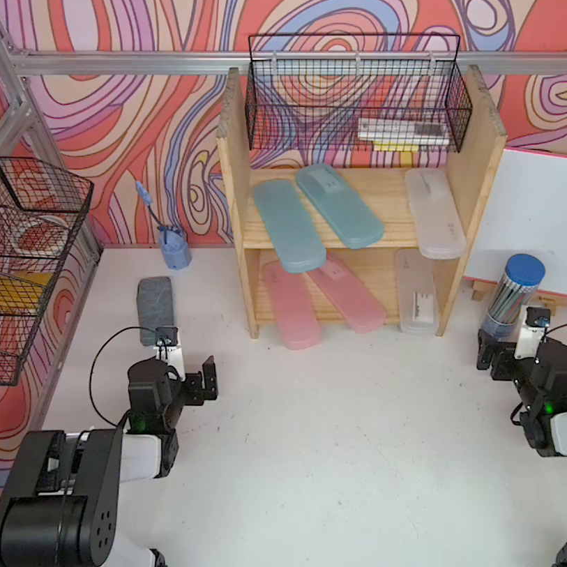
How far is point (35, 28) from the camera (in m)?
0.879
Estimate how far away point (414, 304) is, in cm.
101.3
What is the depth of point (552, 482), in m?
0.875
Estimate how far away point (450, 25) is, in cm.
89.7
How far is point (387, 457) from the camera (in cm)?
90.2
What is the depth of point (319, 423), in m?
0.951
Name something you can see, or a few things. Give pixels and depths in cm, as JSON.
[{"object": "yellow item in side basket", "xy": [21, 291], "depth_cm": 72.6}, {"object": "black wire basket on shelf", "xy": [358, 91], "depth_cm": 98.2}, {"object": "silver box in basket", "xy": [383, 129], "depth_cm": 82.4}, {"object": "blue pen cup", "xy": [177, 253], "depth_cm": 114.4}]
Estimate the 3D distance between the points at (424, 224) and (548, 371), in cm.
30.4
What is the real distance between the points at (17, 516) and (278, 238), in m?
0.537
